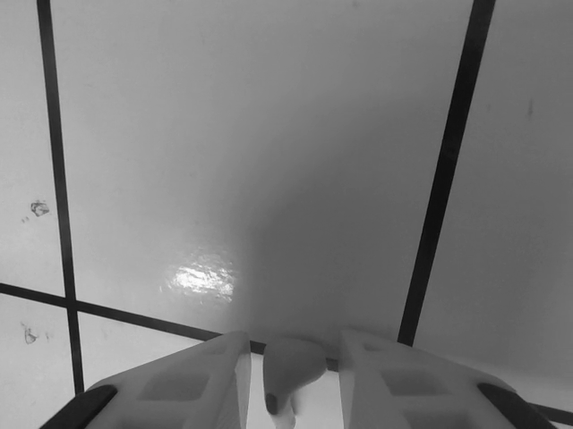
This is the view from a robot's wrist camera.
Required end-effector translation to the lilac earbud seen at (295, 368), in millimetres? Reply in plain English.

0 millimeters to the right, 4 millimeters down and 3 millimeters back to reach the lilac earbud seen at (295, 368).

